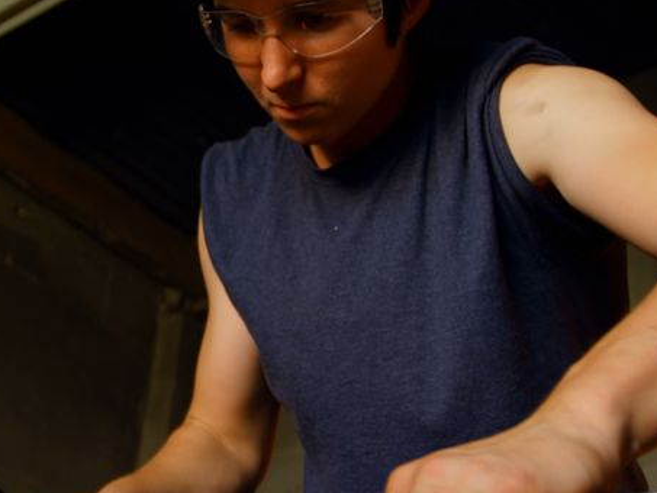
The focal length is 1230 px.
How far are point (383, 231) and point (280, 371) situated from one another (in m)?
0.19

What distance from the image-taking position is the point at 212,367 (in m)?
1.55

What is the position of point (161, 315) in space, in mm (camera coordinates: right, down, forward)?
(-634, 264, 4643)

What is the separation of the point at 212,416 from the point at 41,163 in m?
2.79

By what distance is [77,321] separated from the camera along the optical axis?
4.25 metres

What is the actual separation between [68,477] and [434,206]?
118 inches

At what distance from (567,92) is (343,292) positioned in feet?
1.01

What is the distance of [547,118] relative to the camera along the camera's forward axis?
1143mm

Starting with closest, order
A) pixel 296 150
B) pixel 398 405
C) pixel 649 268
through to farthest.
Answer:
pixel 398 405, pixel 296 150, pixel 649 268

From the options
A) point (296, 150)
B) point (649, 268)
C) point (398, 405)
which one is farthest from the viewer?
point (649, 268)

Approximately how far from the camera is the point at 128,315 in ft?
14.7

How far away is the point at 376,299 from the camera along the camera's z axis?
125 centimetres

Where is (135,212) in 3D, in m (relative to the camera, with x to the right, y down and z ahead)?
(-0.71, -0.13, 4.48)

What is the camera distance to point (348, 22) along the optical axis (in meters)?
1.27

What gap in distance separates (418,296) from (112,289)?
3.35 metres

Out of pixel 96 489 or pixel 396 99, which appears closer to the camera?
pixel 396 99

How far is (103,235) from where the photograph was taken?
4.42 meters

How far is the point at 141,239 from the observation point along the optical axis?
14.7 feet

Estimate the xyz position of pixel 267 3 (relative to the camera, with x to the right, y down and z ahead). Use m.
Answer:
(-0.06, -0.25, 1.27)

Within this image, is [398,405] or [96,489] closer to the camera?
[398,405]

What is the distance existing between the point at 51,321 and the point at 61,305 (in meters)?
0.08

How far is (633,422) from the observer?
74cm

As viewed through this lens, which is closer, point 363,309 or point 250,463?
point 363,309
